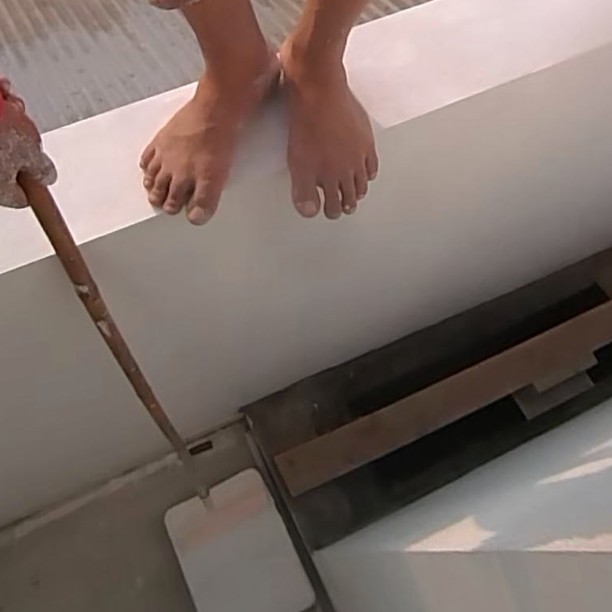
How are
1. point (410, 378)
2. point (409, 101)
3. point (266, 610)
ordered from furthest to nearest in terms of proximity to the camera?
point (410, 378), point (266, 610), point (409, 101)

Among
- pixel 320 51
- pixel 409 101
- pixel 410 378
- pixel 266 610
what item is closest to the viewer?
pixel 320 51

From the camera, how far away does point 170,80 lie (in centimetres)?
271.1

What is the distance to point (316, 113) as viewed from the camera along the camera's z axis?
59.9cm

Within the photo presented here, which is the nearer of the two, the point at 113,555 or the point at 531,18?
the point at 531,18

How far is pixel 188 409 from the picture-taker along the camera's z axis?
133.2 centimetres

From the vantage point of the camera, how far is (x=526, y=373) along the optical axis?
6.318 feet

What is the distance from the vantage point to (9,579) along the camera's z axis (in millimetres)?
1581

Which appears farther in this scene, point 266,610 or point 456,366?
point 456,366

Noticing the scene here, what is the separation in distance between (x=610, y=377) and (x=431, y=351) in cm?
53.8

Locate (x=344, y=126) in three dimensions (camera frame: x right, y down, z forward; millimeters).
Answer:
(40, -191, 615)

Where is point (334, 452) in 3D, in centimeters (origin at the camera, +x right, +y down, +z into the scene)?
(7.0, 38.8, 165.1)

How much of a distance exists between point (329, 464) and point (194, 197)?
3.886ft

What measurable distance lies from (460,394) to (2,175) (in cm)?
166.4

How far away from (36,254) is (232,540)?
1256 millimetres

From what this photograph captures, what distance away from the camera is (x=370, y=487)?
177.4 cm

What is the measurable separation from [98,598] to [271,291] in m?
1.137

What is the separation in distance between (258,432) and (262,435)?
0.025m

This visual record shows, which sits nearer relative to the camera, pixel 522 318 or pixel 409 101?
pixel 409 101

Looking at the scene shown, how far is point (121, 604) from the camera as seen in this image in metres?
1.595

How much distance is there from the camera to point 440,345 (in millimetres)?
1977

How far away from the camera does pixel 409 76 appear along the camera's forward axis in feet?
2.356

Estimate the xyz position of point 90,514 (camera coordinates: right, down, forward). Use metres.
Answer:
(-0.610, 0.581, 1.668)
